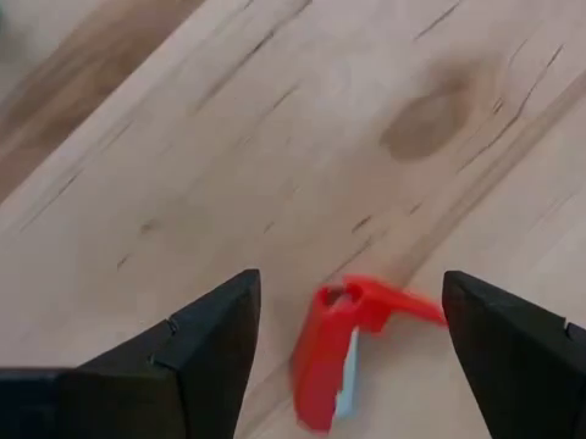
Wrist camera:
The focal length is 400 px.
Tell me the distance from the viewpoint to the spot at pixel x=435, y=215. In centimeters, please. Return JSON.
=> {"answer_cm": 12}
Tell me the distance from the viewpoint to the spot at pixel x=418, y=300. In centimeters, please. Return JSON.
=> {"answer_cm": 12}
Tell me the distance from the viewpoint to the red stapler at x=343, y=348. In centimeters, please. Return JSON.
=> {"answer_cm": 11}
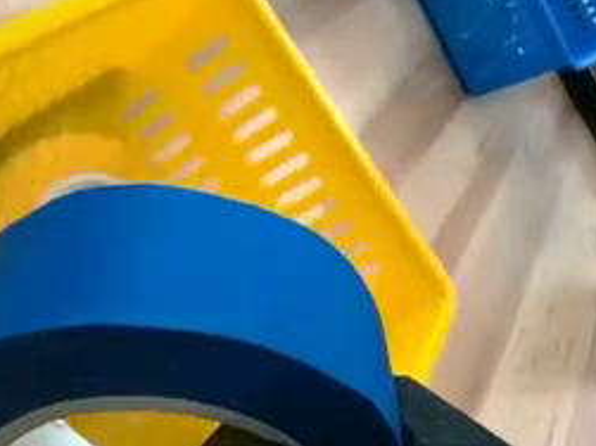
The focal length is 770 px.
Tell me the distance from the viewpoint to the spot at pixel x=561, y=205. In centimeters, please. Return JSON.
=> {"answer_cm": 46}
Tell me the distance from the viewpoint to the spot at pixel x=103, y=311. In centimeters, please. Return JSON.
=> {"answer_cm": 7}
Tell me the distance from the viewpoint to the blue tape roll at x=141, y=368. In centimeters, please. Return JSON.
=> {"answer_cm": 7}
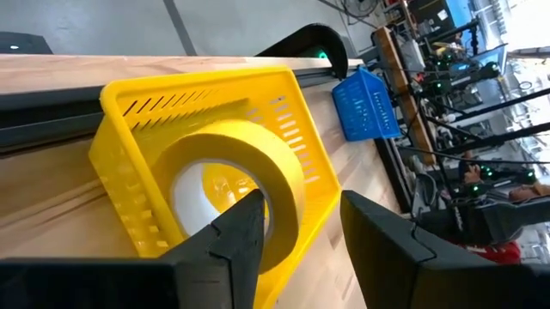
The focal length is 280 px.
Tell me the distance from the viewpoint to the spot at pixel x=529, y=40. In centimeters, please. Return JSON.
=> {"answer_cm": 385}
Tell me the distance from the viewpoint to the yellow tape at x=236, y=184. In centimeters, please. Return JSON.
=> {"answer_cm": 21}
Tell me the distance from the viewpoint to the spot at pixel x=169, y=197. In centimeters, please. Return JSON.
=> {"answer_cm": 12}
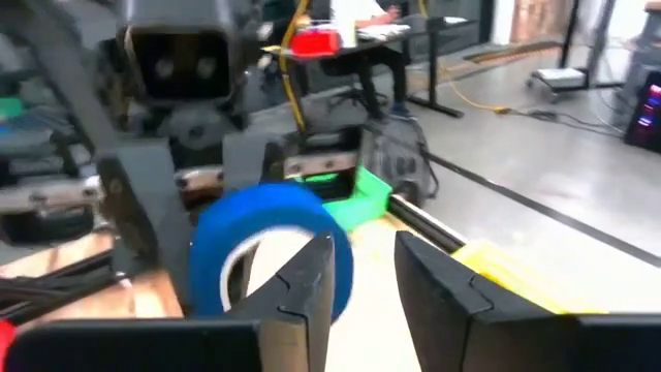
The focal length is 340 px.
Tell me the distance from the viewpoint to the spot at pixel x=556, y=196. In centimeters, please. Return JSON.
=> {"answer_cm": 195}
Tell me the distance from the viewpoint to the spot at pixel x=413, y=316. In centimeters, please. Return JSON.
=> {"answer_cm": 9}
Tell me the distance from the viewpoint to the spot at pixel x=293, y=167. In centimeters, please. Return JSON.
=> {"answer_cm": 19}
